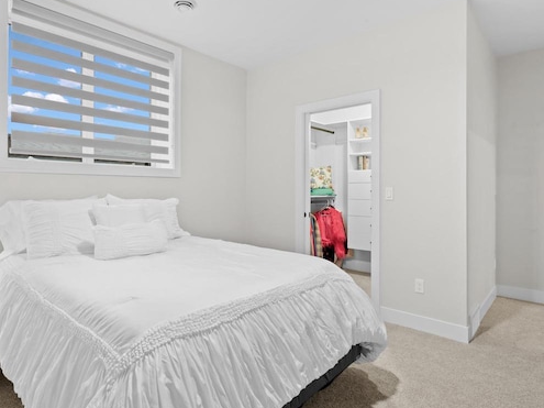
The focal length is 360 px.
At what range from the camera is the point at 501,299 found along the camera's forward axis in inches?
158

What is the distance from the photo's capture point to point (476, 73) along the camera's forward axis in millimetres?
3144

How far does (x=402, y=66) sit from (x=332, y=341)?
8.05 ft

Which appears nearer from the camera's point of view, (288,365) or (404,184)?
(288,365)

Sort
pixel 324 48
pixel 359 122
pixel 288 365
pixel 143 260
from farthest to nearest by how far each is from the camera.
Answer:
pixel 359 122
pixel 324 48
pixel 143 260
pixel 288 365

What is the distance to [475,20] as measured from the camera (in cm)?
310

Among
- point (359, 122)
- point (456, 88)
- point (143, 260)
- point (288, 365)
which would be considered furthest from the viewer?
point (359, 122)

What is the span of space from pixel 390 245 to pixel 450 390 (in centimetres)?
131

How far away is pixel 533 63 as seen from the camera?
394 centimetres

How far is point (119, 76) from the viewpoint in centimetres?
303

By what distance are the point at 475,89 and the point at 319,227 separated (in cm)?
247

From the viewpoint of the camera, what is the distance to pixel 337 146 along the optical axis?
5.33m

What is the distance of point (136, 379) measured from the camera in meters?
1.04

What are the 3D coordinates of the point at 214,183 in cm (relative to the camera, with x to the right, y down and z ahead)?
(-64, -23, 393)

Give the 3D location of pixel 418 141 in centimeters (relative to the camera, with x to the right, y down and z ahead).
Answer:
(121, -52, 307)

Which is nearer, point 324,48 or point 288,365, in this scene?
point 288,365

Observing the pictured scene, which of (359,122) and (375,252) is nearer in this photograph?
(375,252)

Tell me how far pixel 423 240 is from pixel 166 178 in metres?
2.38

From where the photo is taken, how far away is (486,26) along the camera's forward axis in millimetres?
3360

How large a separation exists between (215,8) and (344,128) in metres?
2.93

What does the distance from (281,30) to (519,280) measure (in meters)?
3.62

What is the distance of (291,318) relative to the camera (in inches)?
62.0

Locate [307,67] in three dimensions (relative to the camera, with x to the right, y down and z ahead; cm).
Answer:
(36, -143, 376)
